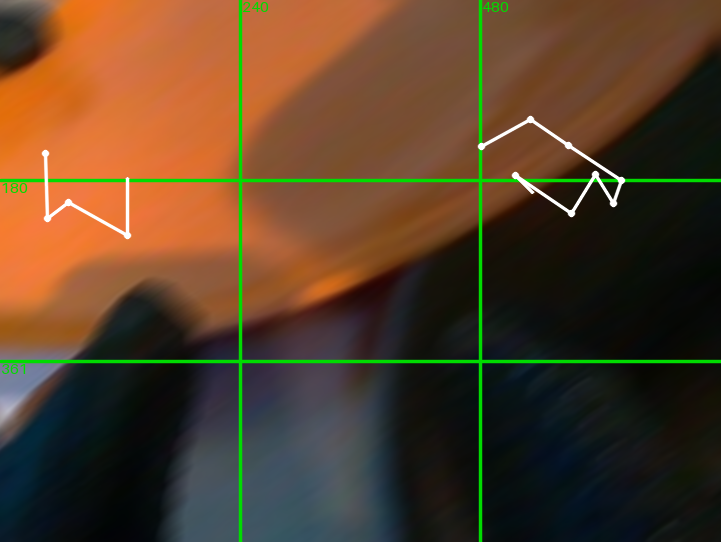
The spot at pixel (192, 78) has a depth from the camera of 22.9 centimeters.
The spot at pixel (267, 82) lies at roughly 21.2 centimeters from the camera.
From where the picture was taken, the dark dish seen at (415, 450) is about 12.6 centimeters away.
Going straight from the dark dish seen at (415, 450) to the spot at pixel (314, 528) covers 2.2 centimeters.
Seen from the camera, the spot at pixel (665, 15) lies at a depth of 15.1 centimeters.
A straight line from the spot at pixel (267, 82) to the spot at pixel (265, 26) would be 3.4 centimeters long.
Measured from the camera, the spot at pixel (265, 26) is 23.5 centimeters away.
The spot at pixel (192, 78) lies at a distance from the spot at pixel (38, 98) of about 5.9 centimeters.
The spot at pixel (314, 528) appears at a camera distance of 11.6 centimeters.
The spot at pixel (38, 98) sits 24.3 centimeters from the camera.
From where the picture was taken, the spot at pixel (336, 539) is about 11.4 centimeters away.
